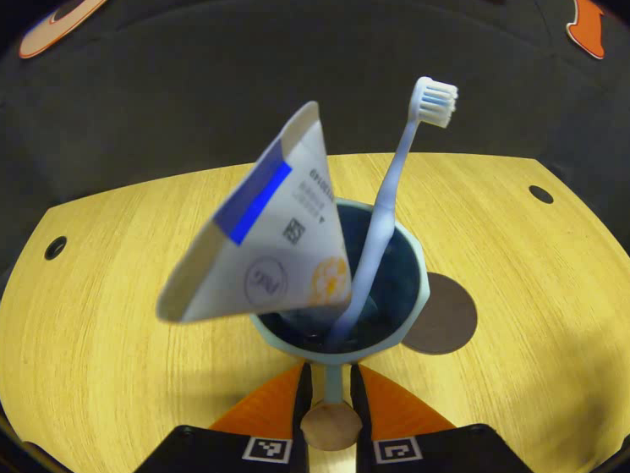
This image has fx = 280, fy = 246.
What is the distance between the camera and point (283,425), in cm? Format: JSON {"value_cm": 7.7}
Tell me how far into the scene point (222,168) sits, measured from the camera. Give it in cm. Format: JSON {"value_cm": 38.5}
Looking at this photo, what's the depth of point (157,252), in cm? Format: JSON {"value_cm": 26.6}
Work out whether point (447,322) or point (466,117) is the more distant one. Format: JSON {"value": "point (466,117)"}
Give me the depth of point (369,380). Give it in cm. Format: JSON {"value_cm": 11.3}
